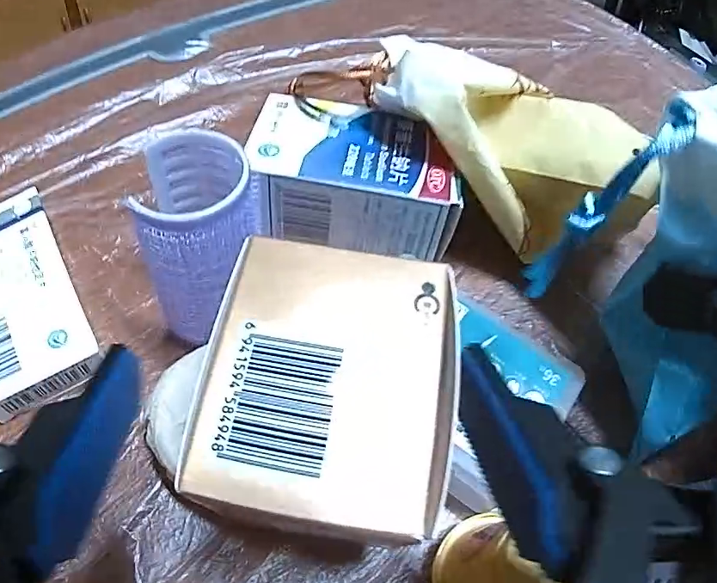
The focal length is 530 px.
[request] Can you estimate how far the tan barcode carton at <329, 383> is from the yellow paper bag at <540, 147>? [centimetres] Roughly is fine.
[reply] Around 13 centimeters.
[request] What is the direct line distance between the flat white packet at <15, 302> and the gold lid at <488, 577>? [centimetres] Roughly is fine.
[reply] Around 18 centimeters.
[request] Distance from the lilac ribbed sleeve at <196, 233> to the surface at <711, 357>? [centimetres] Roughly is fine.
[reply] Around 16 centimeters.
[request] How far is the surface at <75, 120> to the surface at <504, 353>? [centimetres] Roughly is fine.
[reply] Around 24 centimeters.
